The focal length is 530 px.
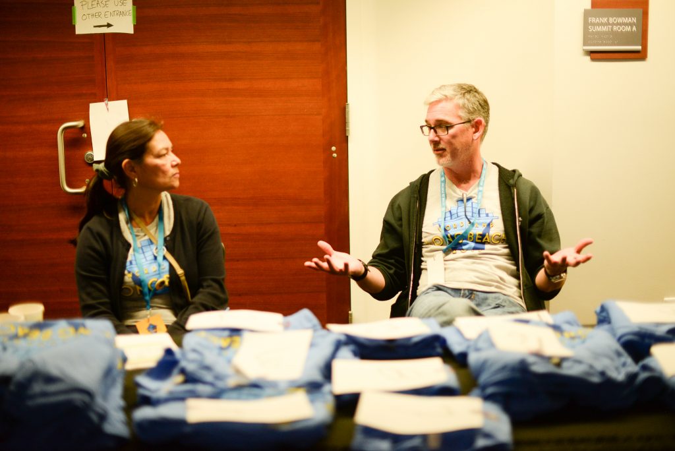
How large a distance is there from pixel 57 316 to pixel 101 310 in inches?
55.1

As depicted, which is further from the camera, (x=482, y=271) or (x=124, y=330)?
(x=482, y=271)

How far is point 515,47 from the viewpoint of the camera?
7.91ft

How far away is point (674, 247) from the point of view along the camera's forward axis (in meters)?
2.28

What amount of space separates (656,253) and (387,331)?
1848mm

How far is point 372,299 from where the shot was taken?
2824mm

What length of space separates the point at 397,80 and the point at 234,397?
2206 millimetres

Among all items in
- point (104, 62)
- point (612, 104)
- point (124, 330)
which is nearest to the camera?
point (124, 330)

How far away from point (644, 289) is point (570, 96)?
2.93 ft

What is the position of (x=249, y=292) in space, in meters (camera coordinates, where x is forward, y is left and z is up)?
(2.82, 0.47, -0.35)

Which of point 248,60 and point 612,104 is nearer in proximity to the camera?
point 612,104

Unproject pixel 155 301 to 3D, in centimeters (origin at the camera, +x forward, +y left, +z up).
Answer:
(166, 57, -24)

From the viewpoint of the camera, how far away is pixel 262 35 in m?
2.70

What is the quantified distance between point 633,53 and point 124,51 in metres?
2.36

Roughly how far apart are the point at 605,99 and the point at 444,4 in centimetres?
87

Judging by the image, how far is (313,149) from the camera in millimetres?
2771

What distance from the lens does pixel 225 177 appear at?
2.76 m

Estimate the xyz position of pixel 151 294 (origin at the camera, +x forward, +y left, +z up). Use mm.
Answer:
(1636, 571, -212)

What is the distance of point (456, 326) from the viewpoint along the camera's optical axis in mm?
1007

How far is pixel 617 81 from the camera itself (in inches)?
87.1

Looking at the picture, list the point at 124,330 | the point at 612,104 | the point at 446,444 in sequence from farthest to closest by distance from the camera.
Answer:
1. the point at 612,104
2. the point at 124,330
3. the point at 446,444

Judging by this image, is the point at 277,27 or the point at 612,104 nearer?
the point at 612,104

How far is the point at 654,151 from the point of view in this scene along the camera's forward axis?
224cm
